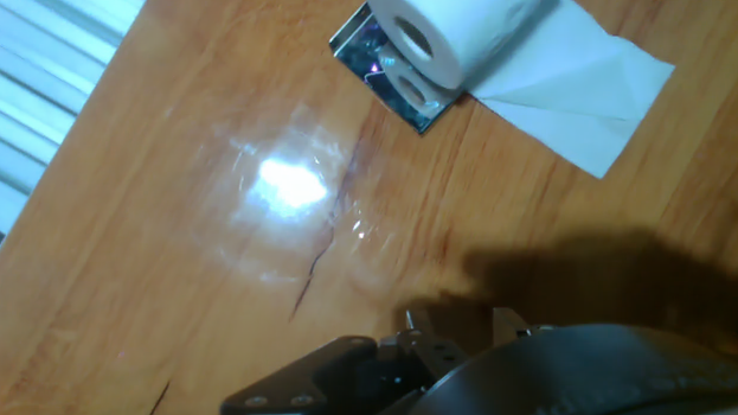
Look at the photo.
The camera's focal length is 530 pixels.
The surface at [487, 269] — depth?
42.3cm
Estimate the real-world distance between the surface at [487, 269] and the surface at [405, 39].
18.6cm
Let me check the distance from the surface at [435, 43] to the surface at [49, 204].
31.8cm
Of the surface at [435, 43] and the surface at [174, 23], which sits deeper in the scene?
the surface at [174, 23]
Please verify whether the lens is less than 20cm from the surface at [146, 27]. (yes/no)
no
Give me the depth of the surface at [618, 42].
42.5cm
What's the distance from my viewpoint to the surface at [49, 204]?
42.0cm
